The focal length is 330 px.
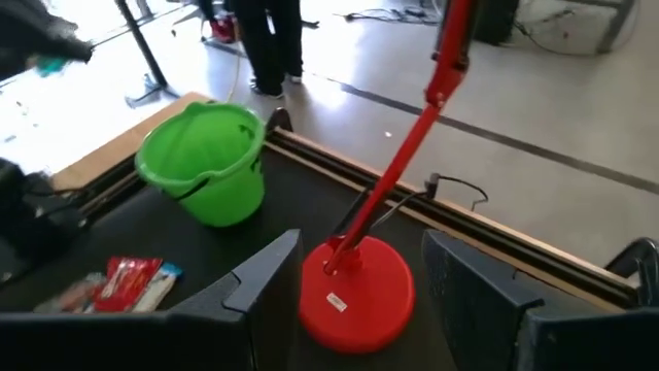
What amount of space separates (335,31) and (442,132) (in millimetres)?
1622

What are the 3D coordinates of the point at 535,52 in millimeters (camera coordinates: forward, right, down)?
(2498, 1504, -1005)

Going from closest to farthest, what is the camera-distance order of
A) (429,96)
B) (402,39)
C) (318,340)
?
(429,96) < (318,340) < (402,39)

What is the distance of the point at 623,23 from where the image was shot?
232.9cm

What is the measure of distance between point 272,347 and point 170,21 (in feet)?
13.161

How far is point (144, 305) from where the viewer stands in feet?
1.389

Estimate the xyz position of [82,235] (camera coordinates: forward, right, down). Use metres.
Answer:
(0.508, -0.390, 0.077)

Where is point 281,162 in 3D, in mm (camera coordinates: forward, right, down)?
(603, -99, -41)

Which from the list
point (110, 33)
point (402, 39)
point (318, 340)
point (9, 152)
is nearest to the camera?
point (318, 340)

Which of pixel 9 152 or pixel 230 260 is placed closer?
pixel 230 260

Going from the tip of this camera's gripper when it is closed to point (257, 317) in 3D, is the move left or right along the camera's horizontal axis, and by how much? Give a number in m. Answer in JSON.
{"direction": "left", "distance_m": 0.025}

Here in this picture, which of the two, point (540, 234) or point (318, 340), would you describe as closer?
point (318, 340)

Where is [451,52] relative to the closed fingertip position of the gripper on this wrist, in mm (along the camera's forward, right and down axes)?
(198, 96, -141)

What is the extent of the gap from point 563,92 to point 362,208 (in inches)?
92.53

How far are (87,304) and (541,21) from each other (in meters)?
3.465

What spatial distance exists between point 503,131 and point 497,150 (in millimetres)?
186

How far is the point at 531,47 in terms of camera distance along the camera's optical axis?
99.92 inches

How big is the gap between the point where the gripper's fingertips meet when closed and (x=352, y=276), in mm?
317

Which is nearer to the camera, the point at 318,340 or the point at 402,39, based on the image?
the point at 318,340

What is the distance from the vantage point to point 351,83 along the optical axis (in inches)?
93.73

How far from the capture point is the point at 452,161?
5.832ft

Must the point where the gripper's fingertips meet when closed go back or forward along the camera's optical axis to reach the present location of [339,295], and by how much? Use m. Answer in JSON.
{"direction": "forward", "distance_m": 0.288}

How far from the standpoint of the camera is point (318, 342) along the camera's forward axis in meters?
0.388

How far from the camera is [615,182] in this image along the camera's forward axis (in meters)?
1.598

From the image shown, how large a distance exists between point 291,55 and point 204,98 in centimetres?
167.2

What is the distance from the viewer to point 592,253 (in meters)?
1.357

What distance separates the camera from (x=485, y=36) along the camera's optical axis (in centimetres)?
263.1
